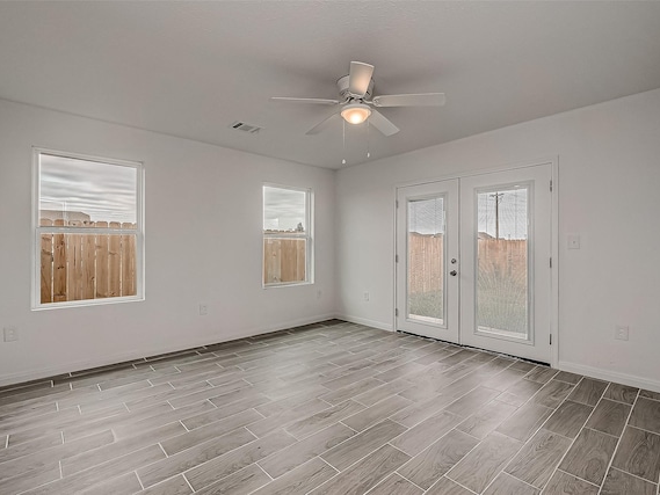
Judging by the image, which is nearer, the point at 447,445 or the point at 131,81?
the point at 447,445

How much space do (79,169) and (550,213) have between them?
501 cm

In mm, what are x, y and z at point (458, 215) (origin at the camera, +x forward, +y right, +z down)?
(4390, 1638, -414)

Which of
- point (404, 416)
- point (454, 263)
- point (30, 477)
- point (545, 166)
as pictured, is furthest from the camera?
point (454, 263)

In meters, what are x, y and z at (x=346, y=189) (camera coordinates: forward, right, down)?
(5.85, 0.28, -0.98)

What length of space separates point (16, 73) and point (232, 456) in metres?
3.28

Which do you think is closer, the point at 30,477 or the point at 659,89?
the point at 30,477

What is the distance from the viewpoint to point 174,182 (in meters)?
4.25

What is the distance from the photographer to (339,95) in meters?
2.83

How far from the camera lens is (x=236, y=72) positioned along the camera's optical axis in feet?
8.82

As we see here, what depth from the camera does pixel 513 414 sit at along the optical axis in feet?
8.65

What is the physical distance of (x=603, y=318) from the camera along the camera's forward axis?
10.8 ft

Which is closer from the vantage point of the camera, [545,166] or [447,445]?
[447,445]

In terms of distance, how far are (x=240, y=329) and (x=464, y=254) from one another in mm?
3167

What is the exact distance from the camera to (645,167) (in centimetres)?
306

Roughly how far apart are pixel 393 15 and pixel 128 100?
99.2 inches

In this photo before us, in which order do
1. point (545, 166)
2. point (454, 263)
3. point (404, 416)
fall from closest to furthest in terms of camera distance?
point (404, 416), point (545, 166), point (454, 263)

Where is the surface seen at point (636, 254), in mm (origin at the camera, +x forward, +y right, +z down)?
(3113, 2768, 62)

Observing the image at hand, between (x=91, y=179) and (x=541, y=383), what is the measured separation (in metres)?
5.02

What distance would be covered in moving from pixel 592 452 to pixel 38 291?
4.77m

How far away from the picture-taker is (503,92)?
3015 mm

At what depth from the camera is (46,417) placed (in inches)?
102

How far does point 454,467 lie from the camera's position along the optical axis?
2.02m
